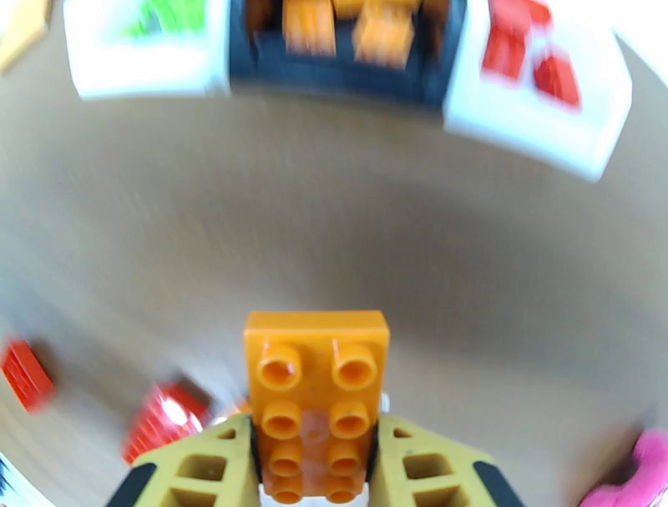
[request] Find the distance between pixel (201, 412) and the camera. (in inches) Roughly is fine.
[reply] About 7 in.
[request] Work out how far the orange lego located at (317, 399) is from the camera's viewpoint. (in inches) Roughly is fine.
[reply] About 3 in.
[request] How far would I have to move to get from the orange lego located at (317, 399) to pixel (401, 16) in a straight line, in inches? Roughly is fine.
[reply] About 9 in.
